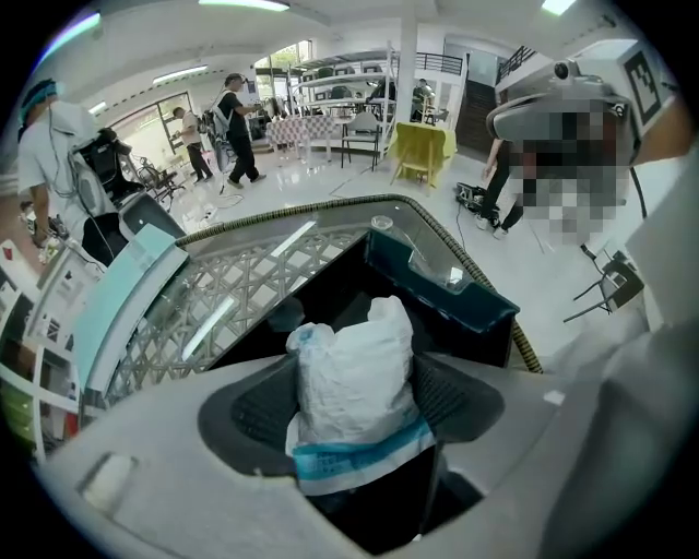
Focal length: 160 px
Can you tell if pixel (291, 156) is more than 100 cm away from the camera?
yes

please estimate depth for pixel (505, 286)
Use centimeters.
100 cm

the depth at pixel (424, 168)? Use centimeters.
150 cm

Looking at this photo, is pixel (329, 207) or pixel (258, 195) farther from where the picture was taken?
pixel (258, 195)

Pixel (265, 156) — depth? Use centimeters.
311 cm

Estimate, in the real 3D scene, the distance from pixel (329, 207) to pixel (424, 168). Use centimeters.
182 cm

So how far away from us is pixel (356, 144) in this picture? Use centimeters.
278 cm

